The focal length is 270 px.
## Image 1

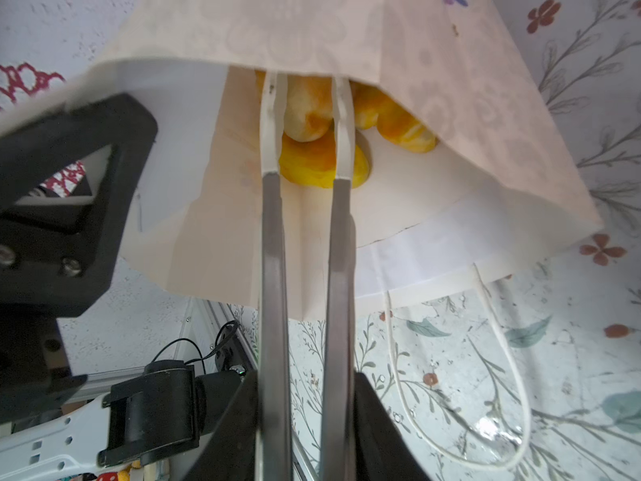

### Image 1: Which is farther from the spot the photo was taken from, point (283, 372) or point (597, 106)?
point (597, 106)

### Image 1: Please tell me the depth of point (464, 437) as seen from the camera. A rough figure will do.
175 mm

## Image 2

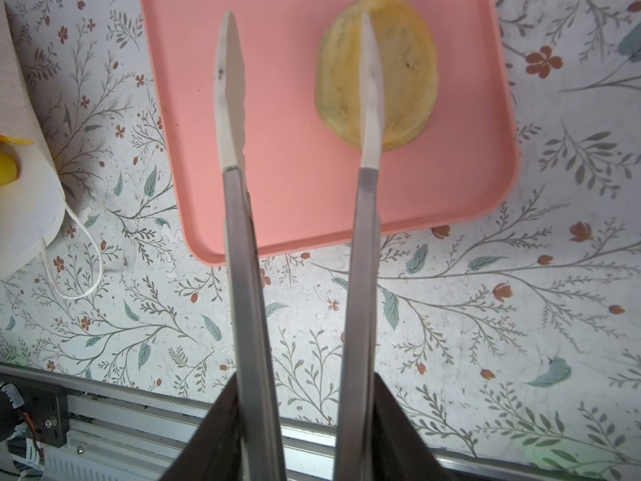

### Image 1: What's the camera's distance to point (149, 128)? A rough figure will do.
96 mm

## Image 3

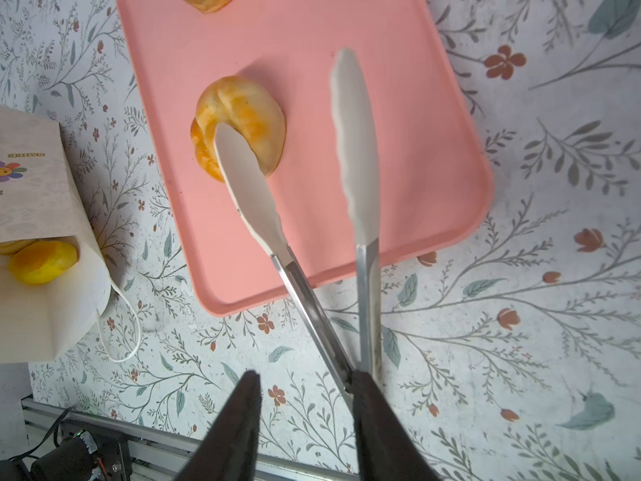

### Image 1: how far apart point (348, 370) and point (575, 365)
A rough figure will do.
139 mm

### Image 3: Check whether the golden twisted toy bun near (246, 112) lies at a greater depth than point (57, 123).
no

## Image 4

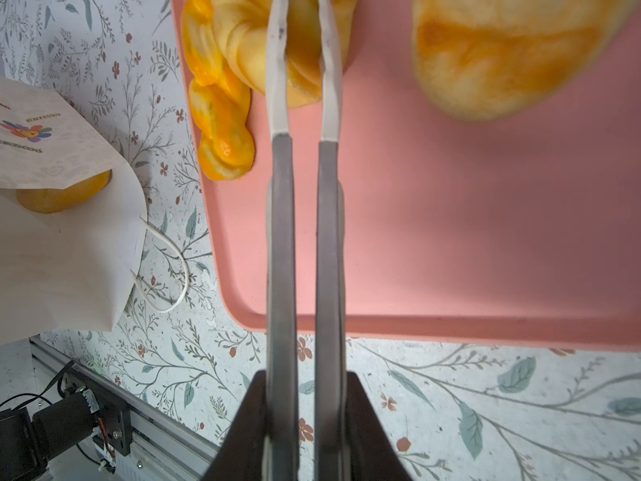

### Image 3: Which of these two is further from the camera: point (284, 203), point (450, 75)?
point (284, 203)

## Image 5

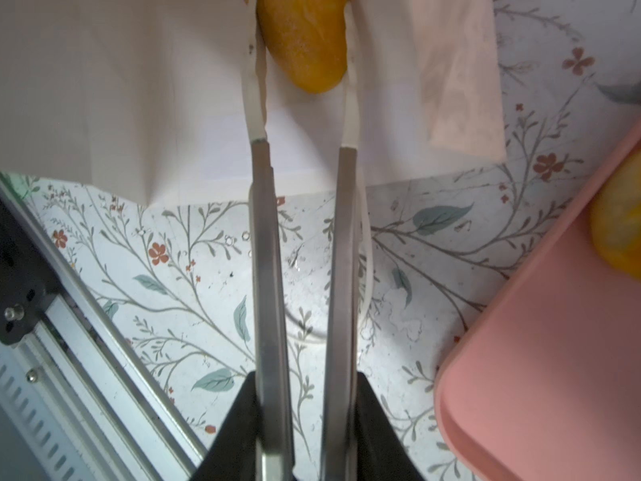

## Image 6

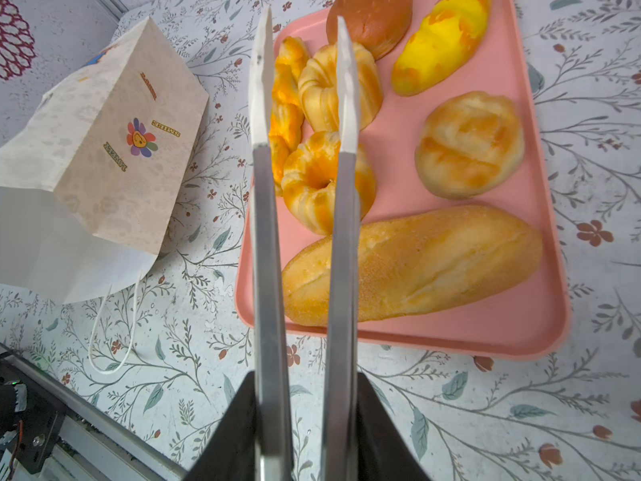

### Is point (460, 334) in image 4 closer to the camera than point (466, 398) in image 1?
yes

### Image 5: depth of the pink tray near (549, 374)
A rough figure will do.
147 mm

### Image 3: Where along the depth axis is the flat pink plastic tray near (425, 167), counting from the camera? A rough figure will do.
181 mm

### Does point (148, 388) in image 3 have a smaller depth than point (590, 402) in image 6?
no

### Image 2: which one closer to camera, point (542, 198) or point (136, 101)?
point (542, 198)

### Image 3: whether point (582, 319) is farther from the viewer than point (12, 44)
no

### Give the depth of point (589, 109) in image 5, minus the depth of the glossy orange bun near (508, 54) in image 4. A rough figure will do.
40 mm

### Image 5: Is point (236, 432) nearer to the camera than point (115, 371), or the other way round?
point (236, 432)

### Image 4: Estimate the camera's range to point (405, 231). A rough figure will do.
161 mm

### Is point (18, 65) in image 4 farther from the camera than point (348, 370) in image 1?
yes

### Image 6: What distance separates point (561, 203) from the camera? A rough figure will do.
213 mm

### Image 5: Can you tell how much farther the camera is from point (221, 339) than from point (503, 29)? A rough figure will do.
38 mm

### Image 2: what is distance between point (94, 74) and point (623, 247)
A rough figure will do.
481 mm

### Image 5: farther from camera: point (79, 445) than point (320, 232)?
yes

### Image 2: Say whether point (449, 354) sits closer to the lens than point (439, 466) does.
no

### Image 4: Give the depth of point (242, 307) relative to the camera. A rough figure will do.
227 mm

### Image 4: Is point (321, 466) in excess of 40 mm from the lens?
yes

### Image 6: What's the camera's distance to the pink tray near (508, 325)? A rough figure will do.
200 mm

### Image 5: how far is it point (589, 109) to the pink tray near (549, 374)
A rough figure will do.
128 mm

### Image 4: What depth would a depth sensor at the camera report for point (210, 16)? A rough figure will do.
184 mm

